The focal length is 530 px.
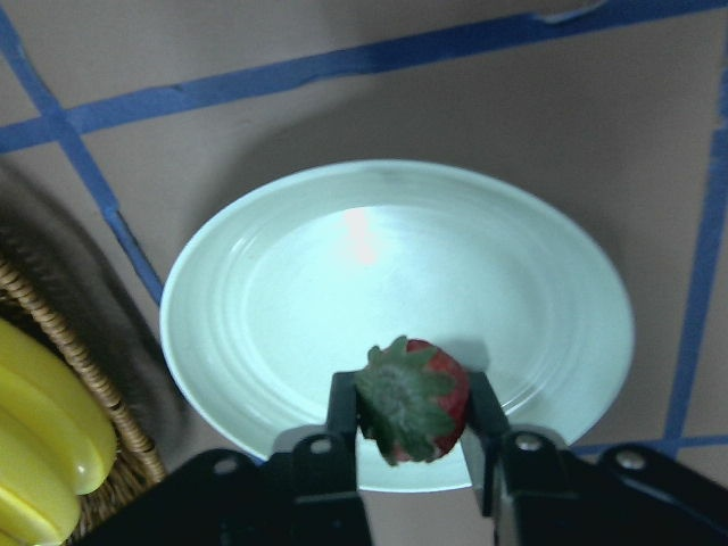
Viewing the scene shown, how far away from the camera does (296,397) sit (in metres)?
0.272

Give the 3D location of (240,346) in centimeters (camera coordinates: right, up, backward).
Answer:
(-6.2, -3.5, -24.9)

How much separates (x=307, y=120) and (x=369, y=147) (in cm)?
2.4

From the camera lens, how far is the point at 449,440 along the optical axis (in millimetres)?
140

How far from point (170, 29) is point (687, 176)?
0.189m

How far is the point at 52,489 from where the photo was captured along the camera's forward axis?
0.237 metres

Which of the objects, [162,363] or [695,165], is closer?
[695,165]

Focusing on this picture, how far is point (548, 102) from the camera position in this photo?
0.182 m

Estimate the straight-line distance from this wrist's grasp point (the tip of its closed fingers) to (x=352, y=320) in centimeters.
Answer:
8.5

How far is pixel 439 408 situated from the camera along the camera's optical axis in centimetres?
13.9

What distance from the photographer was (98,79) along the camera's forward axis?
7.29 inches

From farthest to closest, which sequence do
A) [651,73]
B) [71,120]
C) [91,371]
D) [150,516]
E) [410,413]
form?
1. [91,371]
2. [71,120]
3. [651,73]
4. [410,413]
5. [150,516]

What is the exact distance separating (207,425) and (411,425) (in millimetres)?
204

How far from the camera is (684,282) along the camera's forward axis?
226mm

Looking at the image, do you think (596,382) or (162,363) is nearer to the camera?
(596,382)

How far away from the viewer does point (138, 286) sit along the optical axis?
24.3 centimetres

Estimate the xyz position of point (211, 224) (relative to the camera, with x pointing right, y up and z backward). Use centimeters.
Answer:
(-5.7, 1.7, -18.9)

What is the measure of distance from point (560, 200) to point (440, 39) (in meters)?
0.077

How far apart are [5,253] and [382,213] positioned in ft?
0.560

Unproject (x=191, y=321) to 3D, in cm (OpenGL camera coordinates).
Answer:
(-7.8, -2.2, -22.8)

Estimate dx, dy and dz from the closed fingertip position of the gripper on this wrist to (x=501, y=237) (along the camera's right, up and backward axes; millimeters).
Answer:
(37, 52, -42)

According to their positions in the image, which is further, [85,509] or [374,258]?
[85,509]

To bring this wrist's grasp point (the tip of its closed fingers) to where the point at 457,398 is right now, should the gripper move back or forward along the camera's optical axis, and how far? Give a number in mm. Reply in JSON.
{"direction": "back", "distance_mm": 19}

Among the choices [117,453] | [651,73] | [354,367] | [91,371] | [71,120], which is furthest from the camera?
[117,453]

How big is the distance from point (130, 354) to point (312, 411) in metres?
0.098

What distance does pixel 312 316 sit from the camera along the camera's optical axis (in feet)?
0.784

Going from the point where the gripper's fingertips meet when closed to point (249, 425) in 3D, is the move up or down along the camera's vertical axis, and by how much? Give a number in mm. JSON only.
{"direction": "down", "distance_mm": 40}
